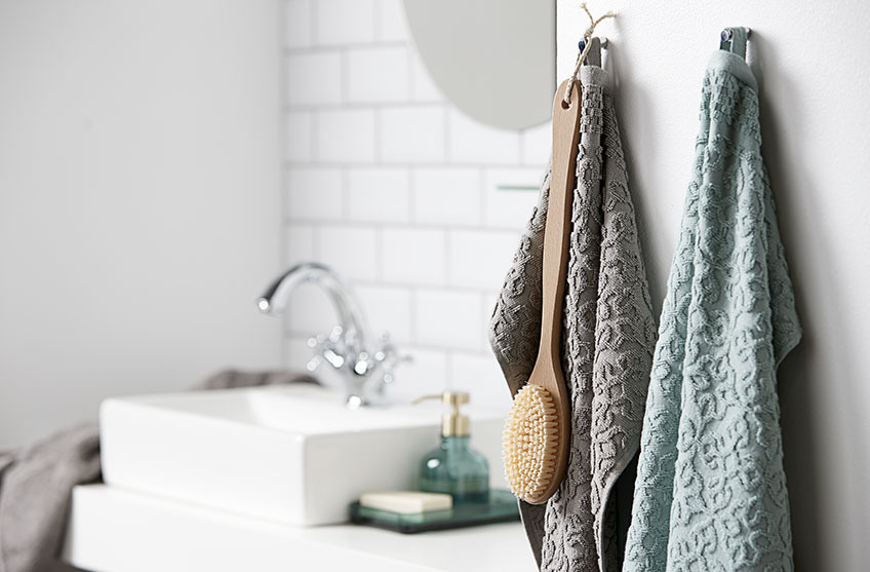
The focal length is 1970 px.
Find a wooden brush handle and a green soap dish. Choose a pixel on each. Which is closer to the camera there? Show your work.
Wooden brush handle: pixel (558, 220), depth ≈ 210.5 cm
Green soap dish: pixel (441, 518), depth ≈ 261.8 cm
Compare the depths: 210.5 < 261.8
Answer: wooden brush handle
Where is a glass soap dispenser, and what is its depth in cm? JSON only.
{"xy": [455, 457], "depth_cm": 270.4}
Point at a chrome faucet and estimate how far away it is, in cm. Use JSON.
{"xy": [342, 336], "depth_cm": 311.0}
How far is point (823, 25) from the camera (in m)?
1.916
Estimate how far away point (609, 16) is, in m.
2.081
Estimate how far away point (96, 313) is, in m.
3.487
